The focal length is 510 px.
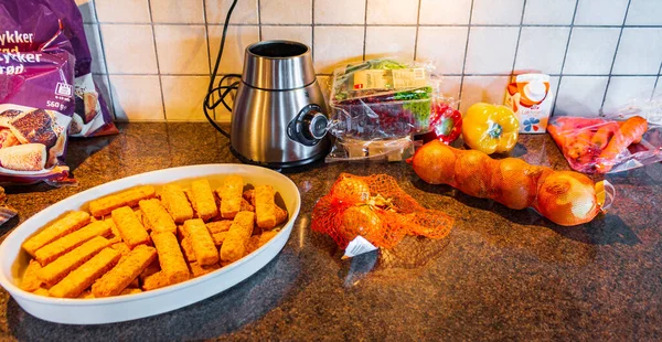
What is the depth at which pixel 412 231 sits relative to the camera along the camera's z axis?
31.8 inches

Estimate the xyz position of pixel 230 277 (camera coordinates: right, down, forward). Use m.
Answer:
(-0.13, 0.14, 0.66)

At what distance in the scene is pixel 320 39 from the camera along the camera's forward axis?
1.07 meters

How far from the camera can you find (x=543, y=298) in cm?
69

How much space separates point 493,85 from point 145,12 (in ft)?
2.49

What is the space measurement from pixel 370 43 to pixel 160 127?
1.64ft

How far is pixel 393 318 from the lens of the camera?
0.65 m

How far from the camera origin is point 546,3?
3.40ft

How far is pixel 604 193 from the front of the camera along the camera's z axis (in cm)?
80

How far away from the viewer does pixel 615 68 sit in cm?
111

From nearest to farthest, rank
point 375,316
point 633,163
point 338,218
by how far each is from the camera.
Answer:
point 375,316
point 338,218
point 633,163

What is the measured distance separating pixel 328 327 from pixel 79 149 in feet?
2.28

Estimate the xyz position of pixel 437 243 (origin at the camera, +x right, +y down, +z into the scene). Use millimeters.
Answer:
(167, 113, 792)

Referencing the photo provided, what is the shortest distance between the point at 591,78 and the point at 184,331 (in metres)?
0.99

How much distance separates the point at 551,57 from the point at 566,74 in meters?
0.06

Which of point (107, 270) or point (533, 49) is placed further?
point (533, 49)

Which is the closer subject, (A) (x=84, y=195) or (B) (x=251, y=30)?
(A) (x=84, y=195)

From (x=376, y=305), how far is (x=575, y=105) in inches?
30.2

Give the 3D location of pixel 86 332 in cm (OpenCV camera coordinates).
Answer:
(-30, 20, 61)

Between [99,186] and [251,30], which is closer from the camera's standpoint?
[99,186]

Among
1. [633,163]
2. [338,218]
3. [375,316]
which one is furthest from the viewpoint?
[633,163]

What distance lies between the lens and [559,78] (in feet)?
3.67

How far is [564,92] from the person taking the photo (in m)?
1.14
